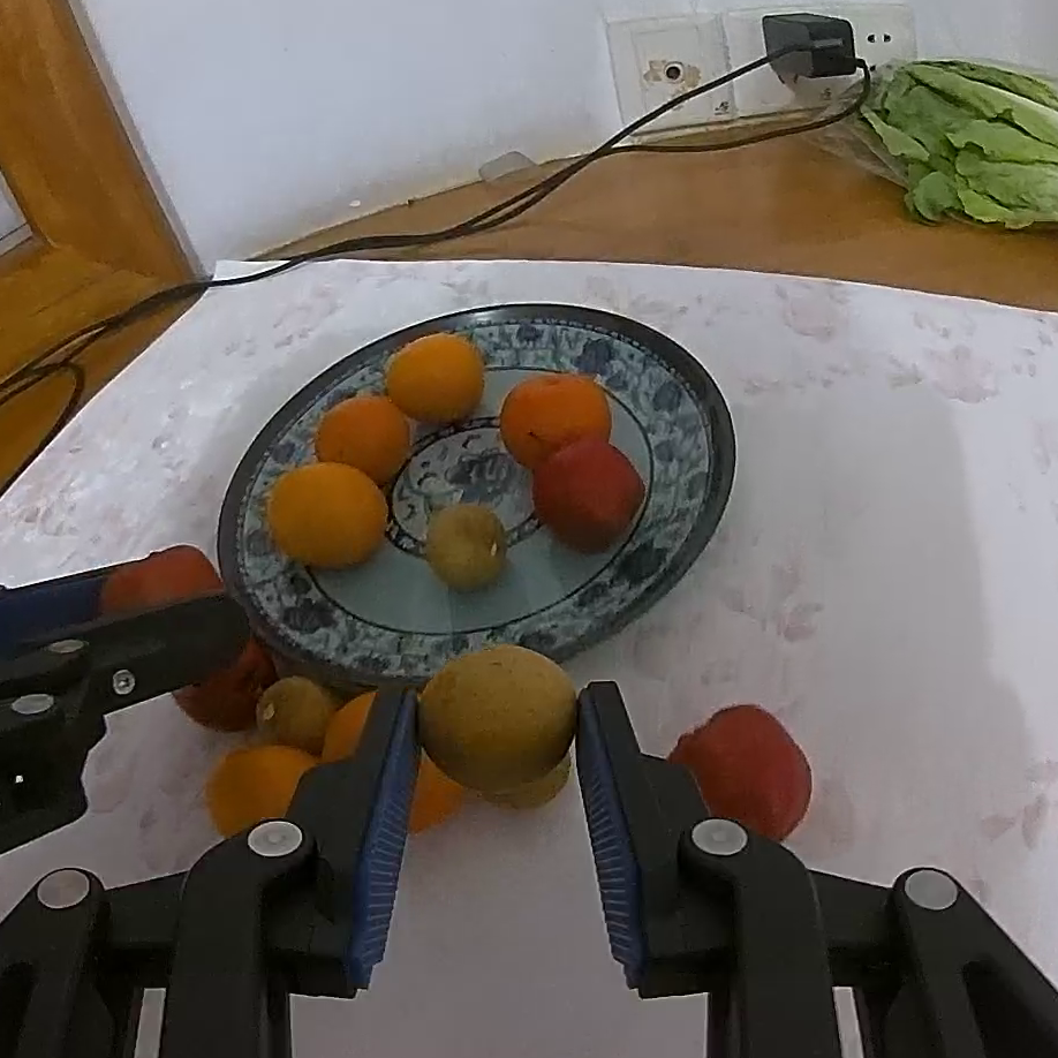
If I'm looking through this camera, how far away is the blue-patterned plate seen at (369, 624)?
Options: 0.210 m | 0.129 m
0.210 m
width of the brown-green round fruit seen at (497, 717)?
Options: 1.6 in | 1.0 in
1.0 in
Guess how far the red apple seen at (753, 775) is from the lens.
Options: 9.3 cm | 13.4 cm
13.4 cm
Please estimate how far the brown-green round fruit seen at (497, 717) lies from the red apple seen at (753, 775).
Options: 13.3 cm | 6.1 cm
6.1 cm
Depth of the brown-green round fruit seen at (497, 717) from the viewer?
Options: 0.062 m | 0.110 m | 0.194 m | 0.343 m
0.110 m
